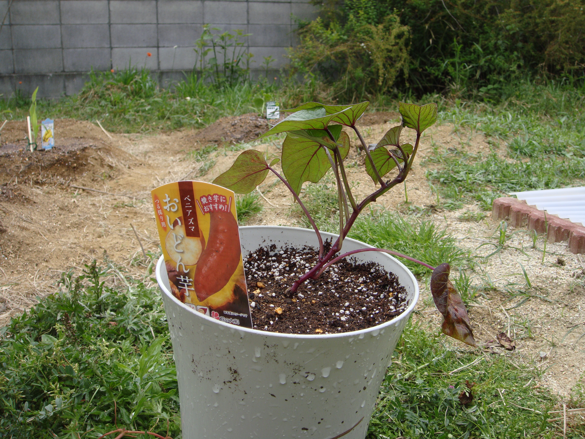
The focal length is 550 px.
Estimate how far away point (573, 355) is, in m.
0.702
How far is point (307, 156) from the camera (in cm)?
53.8
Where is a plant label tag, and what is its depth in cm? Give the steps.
Pixel: (203, 249)
Edge pixels: (179, 182), (229, 322)
Apparent size = √((229 − 179)² + (322 − 182)²) = 149 px
Physical size ≈ 12.1 cm
Depth = focal length × physical size ÷ apparent size = 550 × 12.1 ÷ 149 = 44.7 cm
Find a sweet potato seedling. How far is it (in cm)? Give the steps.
Pixel: (327, 154)
Edge pixels: (284, 110), (473, 340)
Apparent size = √((473 − 284)² + (340 − 110)²) = 298 px
Physical size ≈ 27.7 cm
Depth = focal length × physical size ÷ apparent size = 550 × 27.7 ÷ 298 = 51.1 cm
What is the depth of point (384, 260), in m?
0.560
